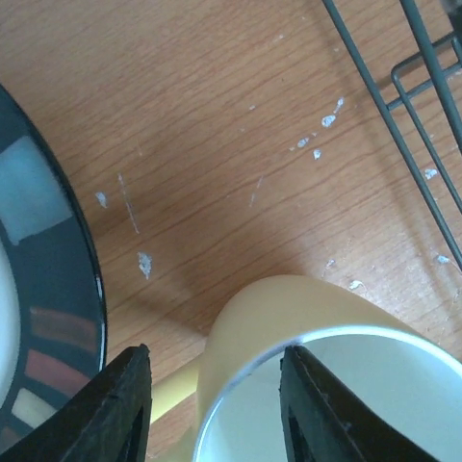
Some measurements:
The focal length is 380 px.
In the camera frame, which vertical direction should the end effector take to avoid the mug at (407, 379): down or up? -> Up
Is the mug at (407, 379) over to the left of my hand? Yes or no? -> No
Along the gripper's pointing axis, does a displacement of 0.01m leave the fingertips short of the plane level with the mug at (407, 379)? Yes or no? -> Yes
